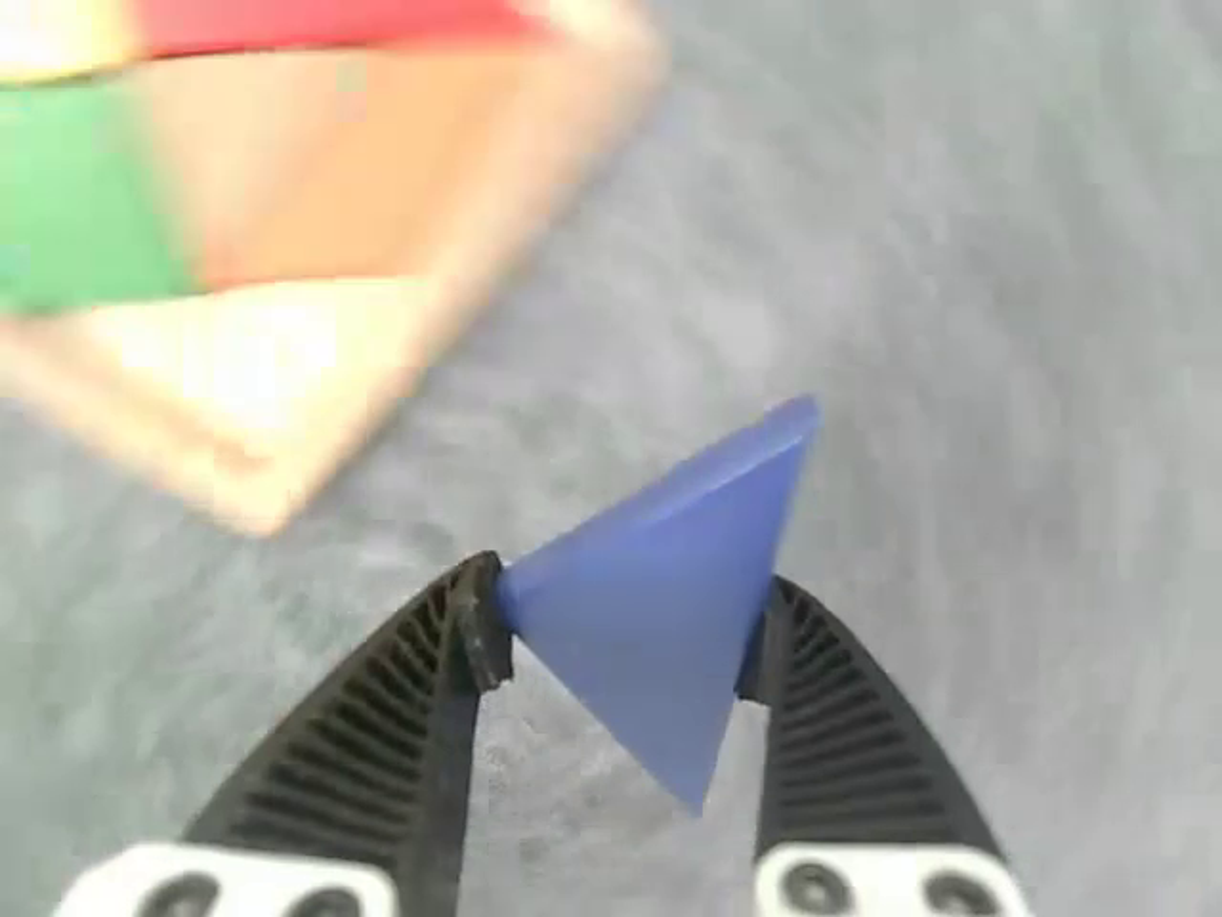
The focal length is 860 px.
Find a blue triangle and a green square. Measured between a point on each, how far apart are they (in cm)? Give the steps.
Blue triangle: pixel (638, 606), depth ≈ 11.6 cm
Green square: pixel (86, 234), depth ≈ 14.7 cm
Difference across the image ≈ 11.0 cm
Depth difference = 14.7 - 11.6 = 3.1 cm
Total distance = √(difference across the image² + depth difference²) = √(11.0² + 3.1²) = 11.4 cm
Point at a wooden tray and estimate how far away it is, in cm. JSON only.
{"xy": [235, 396], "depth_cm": 16.8}
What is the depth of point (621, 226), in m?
0.169
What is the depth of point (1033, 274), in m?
0.188
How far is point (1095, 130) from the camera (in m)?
0.179
